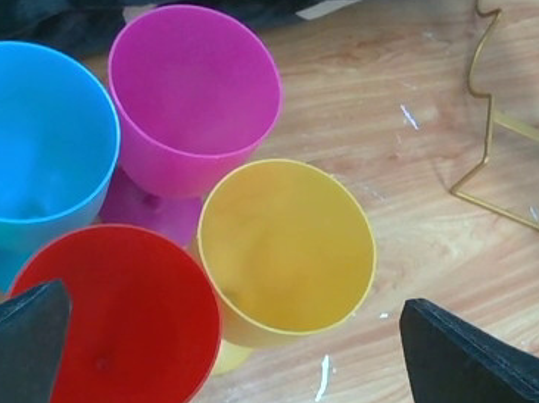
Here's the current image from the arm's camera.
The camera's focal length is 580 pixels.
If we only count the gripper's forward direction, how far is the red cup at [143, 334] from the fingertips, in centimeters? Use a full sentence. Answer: The fingertips would come level with the red cup at [143, 334] after a forward move of 6.7 centimeters.
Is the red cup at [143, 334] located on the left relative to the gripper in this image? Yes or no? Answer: Yes.
